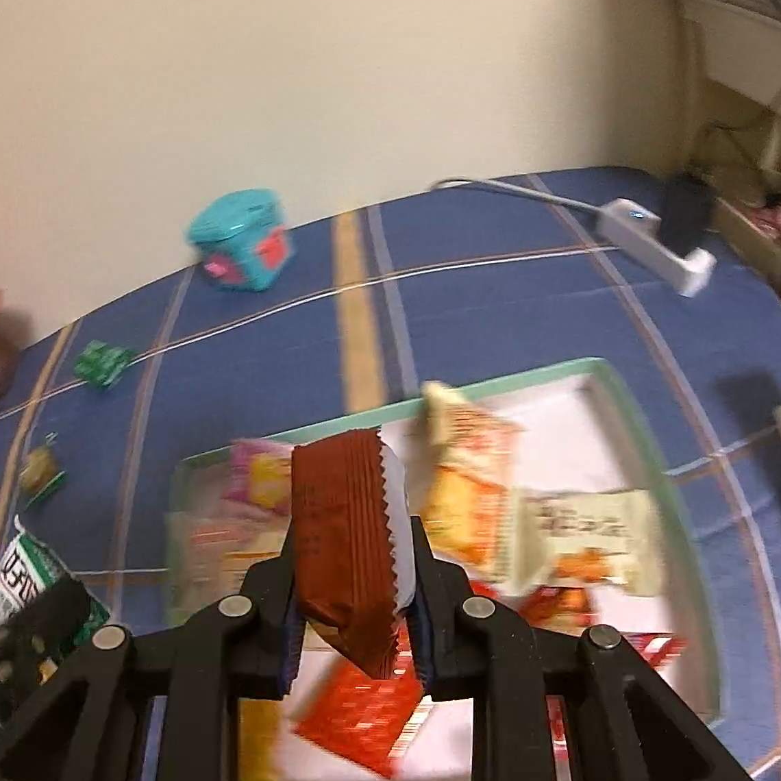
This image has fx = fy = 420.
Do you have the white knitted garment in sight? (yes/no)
No.
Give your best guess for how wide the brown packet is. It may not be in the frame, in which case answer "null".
2.5 cm.
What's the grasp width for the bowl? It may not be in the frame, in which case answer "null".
null
